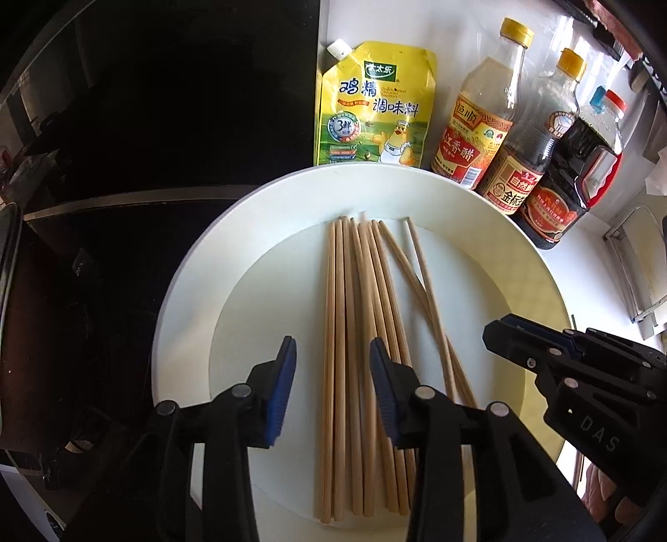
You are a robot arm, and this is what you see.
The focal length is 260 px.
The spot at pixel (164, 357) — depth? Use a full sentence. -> Judging by eye, the spot at pixel (164, 357) is 111 mm from the camera.
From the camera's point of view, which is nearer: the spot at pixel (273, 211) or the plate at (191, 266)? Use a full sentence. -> Of the spot at pixel (273, 211) and the plate at (191, 266), the shallower in depth is the plate at (191, 266).
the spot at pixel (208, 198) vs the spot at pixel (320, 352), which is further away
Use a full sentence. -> Comparing the spot at pixel (320, 352) and the spot at pixel (208, 198), the more distant object is the spot at pixel (208, 198).
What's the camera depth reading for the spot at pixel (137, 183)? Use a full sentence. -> Seen from the camera, the spot at pixel (137, 183) lies at a depth of 248 mm.
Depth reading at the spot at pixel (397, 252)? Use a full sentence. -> The spot at pixel (397, 252) lies at roughly 214 mm from the camera.
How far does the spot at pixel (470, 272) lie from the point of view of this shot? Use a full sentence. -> Along the camera's viewing axis, the spot at pixel (470, 272) is 216 mm out.
